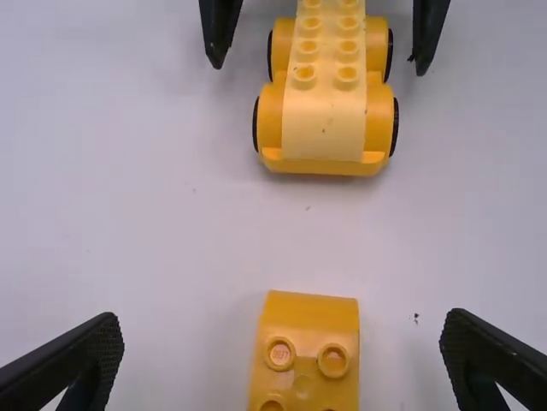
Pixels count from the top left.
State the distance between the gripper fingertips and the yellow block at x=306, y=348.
about 1.1cm
